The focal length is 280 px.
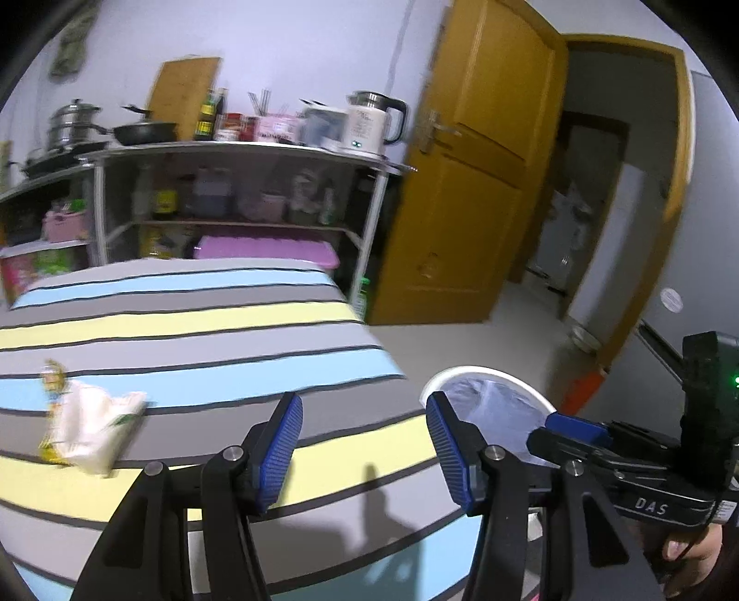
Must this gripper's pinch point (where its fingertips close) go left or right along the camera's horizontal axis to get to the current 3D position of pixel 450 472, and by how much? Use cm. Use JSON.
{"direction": "right", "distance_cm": 2.8}

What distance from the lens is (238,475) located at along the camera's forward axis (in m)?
0.067

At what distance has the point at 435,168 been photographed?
0.980 metres

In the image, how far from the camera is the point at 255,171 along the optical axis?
1082 mm

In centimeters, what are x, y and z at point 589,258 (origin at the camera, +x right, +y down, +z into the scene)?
(193.0, -56.1, 184.4)

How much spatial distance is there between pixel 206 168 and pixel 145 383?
3.511 feet

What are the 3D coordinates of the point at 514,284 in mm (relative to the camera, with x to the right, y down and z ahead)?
(1542, -407, 2655)

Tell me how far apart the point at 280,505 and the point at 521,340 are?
1.784m

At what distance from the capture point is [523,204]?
1.240 metres

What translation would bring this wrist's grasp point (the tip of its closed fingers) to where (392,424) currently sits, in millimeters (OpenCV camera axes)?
(24, 56, 113)

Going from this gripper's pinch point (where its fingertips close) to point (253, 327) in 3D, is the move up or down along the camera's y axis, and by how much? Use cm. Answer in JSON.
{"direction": "up", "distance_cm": 3.0}

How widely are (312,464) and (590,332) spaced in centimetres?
265.1

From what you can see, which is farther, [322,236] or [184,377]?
[322,236]

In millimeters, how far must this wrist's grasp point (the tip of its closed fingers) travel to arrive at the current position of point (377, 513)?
106

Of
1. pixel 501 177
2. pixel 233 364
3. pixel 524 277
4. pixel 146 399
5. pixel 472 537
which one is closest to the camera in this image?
pixel 472 537

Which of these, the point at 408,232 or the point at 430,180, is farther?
the point at 408,232

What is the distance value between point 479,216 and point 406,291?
1.656 ft

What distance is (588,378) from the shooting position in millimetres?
864

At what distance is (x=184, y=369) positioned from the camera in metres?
0.230

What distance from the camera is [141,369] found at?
0.688ft

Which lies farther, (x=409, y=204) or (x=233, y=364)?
(x=409, y=204)

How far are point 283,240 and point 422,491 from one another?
1.118m

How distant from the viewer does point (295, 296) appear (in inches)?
15.30

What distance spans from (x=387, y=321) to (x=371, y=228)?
0.505 metres

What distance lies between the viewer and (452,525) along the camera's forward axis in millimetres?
165

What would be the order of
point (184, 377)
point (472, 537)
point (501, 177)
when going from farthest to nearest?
point (501, 177), point (184, 377), point (472, 537)

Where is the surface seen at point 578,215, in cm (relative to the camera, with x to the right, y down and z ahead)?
(267.3, -135.3, 264.2)
